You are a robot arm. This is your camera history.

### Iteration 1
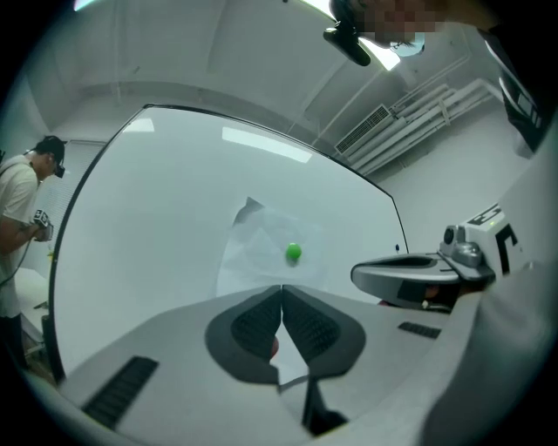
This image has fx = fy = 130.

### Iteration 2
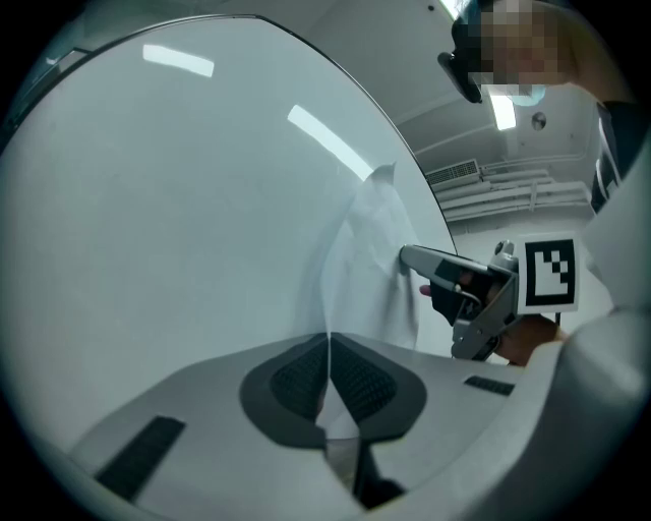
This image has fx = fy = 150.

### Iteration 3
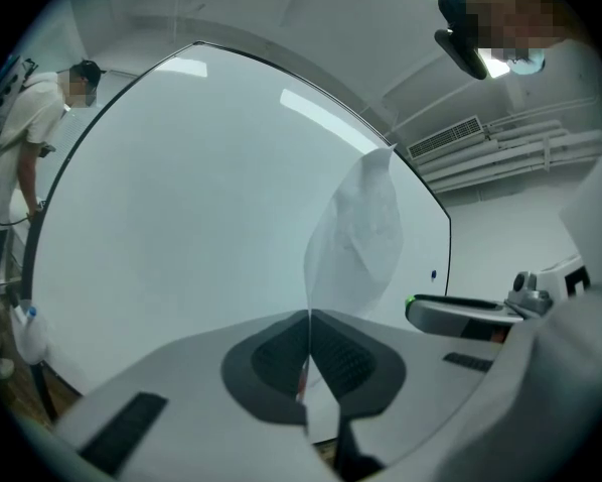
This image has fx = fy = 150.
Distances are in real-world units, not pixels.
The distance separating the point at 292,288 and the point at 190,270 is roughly 15 centimeters.
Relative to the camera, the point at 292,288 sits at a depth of 23 centimeters.
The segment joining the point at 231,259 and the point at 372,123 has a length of 235 centimeters.
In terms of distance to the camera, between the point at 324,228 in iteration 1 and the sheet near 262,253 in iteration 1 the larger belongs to the point at 324,228 in iteration 1.
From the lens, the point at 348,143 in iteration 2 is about 15 centimeters away.
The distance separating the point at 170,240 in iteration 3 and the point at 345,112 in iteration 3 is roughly 48 centimeters.
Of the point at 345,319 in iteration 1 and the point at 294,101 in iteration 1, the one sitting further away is the point at 294,101 in iteration 1.
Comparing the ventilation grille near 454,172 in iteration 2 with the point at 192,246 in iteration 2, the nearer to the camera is the point at 192,246 in iteration 2.
